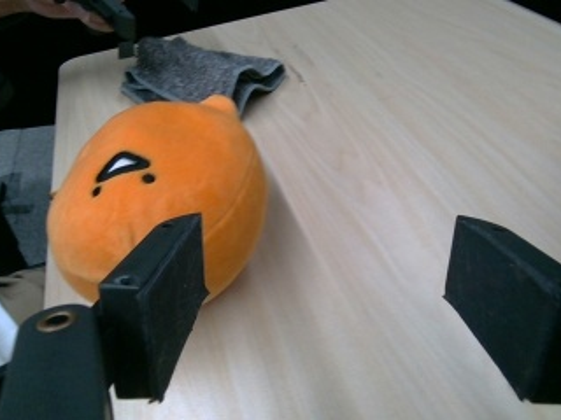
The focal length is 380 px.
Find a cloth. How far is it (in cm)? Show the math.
Location: (181, 72)
Edge pixels: (132, 67), (279, 82)
Span in the image = sqrt((279 - 132)**2 + (82 - 67)**2) = 148 px
Real span ~ 16.0 cm
Depth = focal length * real span / span in the image = 380 * 16.0 / 148 = 41.1 cm
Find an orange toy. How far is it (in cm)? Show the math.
Location: (167, 165)
Edge pixels: (52, 200), (265, 196)
Span in the image = sqrt((265 - 52)**2 + (200 - 196)**2) = 213 px
Real span ~ 11.1 cm
Depth = focal length * real span / span in the image = 380 * 11.1 / 213 = 19.8 cm
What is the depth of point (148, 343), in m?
0.068
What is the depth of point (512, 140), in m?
0.333
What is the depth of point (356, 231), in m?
0.278
